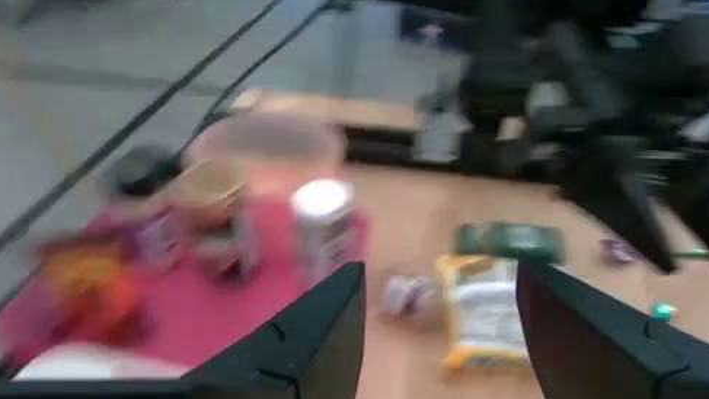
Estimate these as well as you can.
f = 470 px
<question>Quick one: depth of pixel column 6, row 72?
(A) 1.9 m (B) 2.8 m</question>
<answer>B</answer>
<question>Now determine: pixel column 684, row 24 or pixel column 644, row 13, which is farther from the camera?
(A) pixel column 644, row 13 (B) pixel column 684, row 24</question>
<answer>A</answer>
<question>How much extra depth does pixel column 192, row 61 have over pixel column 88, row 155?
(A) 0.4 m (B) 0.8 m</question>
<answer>B</answer>
